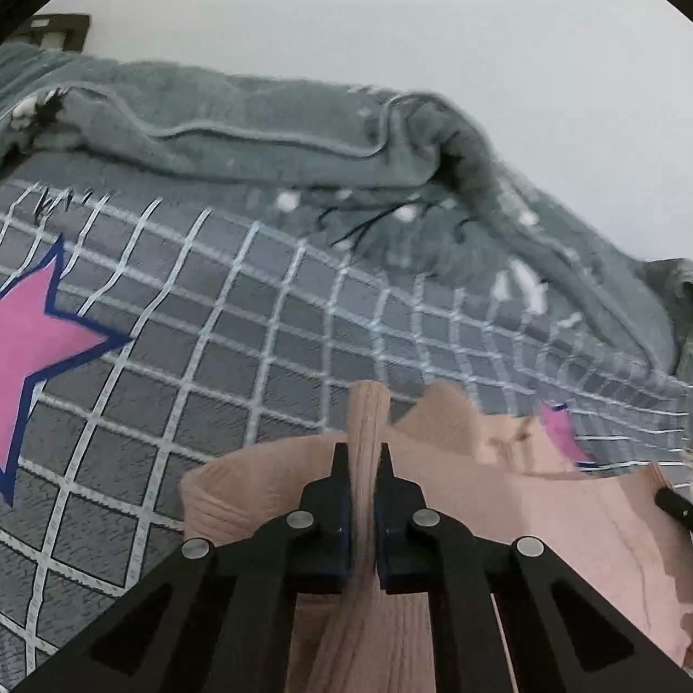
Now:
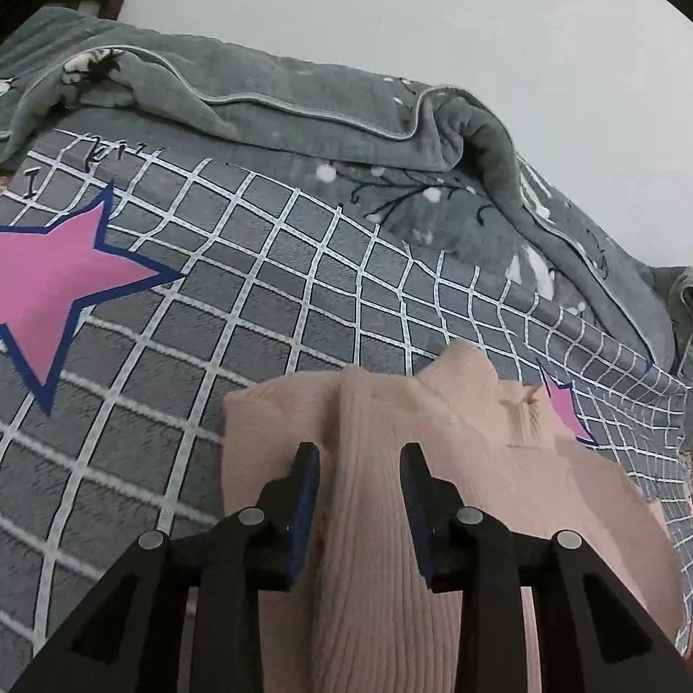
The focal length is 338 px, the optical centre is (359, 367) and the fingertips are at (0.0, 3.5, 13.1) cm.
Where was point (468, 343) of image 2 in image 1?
[451, 379]
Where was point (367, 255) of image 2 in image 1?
[336, 289]
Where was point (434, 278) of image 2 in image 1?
[411, 307]
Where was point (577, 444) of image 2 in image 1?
[576, 470]
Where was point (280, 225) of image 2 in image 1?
[237, 267]
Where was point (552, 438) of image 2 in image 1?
[548, 470]
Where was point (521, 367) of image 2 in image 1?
[511, 397]
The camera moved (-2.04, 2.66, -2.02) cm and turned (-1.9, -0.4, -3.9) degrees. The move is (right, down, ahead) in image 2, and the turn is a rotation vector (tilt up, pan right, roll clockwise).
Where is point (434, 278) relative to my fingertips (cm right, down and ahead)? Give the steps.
Match in image 1: (411, 307)
Lens distortion: too large to triangulate
Depth ≈ 33.9 cm
Right of the camera ≈ 7.9 cm
Down from the camera ≈ -9.3 cm
Offset = (right, down, depth) - fingertips = (7.9, -9.3, 33.9) - (0.0, 3.5, 13.1) = (7.9, -12.8, 20.8) cm
Between the fingers? no
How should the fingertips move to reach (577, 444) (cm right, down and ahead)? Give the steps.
Match in image 1: (576, 470)
Lens distortion: too large to triangulate
Depth ≈ 27.5 cm
Right of the camera ≈ 21.3 cm
Down from the camera ≈ 7.5 cm
Offset = (right, down, depth) - fingertips = (21.3, 7.5, 27.5) - (0.0, 3.5, 13.1) = (21.3, 4.0, 14.4) cm
Between the fingers? no
